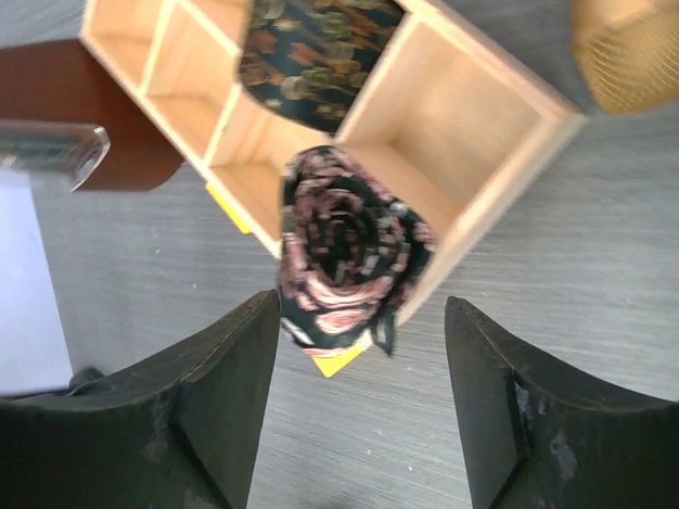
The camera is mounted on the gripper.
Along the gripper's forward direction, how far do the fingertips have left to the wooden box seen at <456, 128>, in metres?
Around 0.134m

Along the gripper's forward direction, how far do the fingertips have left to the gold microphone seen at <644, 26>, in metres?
Around 0.083m

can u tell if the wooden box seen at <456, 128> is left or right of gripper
Right

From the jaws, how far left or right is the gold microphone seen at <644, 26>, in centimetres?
Right 10.0cm

